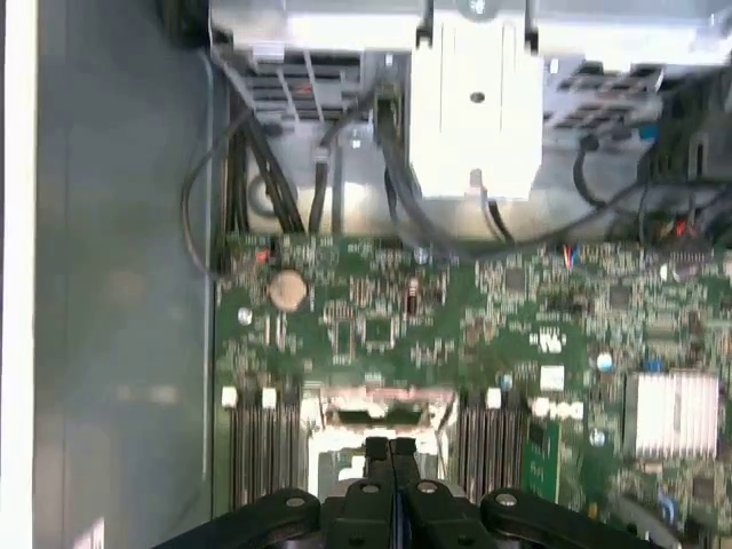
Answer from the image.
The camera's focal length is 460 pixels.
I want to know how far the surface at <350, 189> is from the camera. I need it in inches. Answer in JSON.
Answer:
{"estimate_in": 10.2}
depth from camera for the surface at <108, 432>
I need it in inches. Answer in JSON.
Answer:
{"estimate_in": 5.7}
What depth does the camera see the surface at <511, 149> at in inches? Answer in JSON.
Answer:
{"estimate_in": 6.4}
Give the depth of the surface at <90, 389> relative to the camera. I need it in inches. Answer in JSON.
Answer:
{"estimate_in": 5.3}
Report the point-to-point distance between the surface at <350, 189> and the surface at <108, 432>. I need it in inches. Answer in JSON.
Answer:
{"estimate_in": 6.7}
